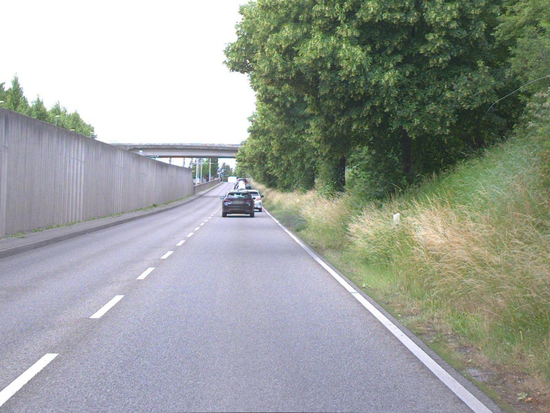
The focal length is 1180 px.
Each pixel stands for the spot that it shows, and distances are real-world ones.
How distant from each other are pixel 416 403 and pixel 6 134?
73.1 feet

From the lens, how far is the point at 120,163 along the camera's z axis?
54684 millimetres

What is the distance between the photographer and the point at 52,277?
19987mm

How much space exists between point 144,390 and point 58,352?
2150 millimetres

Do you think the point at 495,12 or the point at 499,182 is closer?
the point at 499,182

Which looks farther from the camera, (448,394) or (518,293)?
(518,293)

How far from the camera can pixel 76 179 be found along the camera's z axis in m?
41.1

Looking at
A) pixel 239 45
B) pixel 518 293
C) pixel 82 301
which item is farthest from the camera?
pixel 239 45

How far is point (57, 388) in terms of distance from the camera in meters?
8.97

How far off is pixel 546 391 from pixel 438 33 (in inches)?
822

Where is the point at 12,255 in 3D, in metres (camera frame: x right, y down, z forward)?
(-5.64, 1.05, 25.28)

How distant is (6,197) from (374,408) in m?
22.5

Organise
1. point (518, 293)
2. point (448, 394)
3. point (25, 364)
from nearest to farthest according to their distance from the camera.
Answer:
point (448, 394) < point (25, 364) < point (518, 293)

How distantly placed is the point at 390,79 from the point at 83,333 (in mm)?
15572

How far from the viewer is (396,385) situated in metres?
9.43

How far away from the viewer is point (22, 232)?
31.9 m

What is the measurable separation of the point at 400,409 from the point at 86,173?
3613cm

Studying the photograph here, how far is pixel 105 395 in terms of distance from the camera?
869 cm

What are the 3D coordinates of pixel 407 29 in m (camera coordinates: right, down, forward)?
(3.01, -3.98, 26.66)

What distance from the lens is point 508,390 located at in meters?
8.96

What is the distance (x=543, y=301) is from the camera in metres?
11.9

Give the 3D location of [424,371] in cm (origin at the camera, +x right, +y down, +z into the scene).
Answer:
(127, 139, 1005)

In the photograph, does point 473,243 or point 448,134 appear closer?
point 473,243
